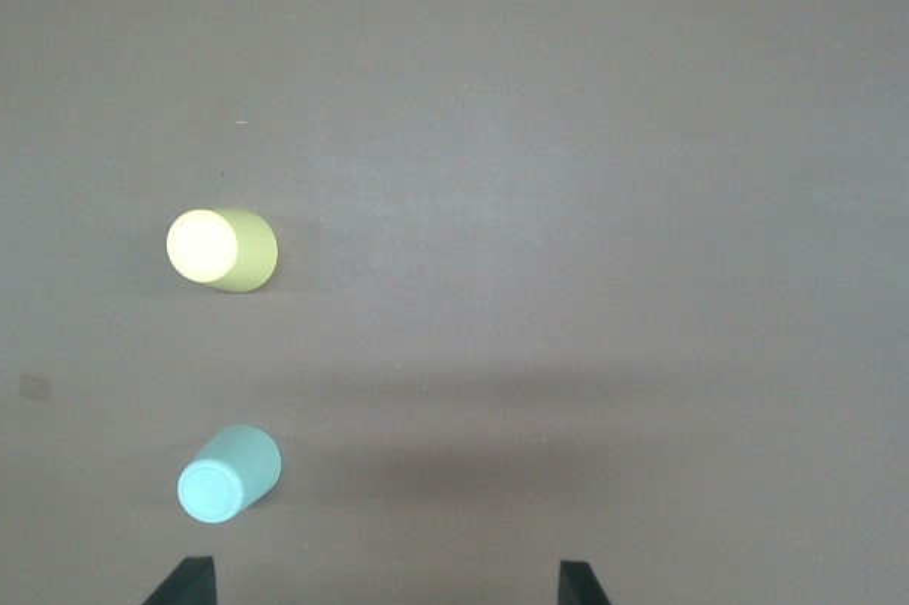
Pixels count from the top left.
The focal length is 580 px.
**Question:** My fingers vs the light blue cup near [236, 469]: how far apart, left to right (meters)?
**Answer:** 0.150 m to the left

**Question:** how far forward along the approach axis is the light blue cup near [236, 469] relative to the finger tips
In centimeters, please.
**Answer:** 31.7 cm

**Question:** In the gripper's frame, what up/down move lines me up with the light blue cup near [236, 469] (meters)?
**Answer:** 0.066 m down

